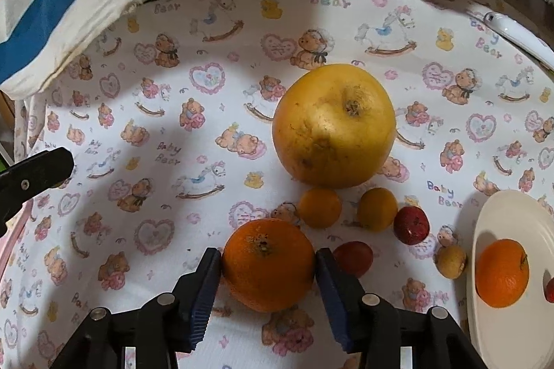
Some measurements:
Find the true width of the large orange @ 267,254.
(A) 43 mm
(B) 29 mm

A

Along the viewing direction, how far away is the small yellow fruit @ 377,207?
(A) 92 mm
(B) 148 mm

B

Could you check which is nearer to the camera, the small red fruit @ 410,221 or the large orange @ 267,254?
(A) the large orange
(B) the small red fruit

A

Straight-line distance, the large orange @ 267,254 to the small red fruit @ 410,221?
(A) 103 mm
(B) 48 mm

A

